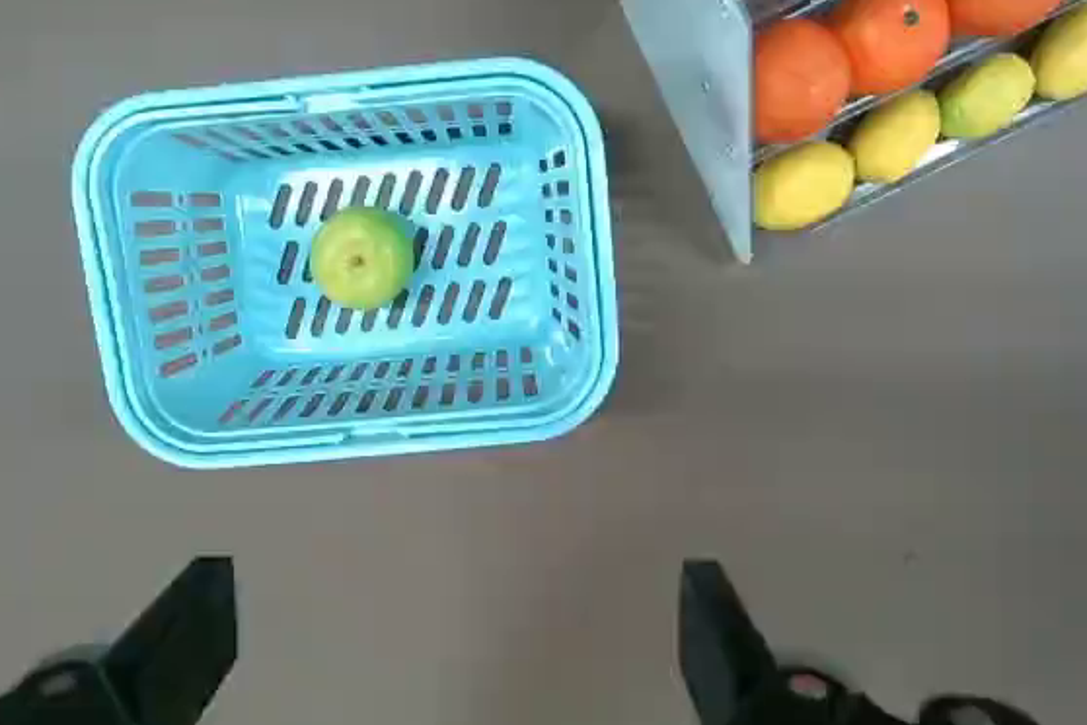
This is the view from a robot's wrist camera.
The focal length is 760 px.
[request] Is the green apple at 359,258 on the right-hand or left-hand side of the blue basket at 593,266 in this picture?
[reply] Left.
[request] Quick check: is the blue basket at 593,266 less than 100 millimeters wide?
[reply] Nope.
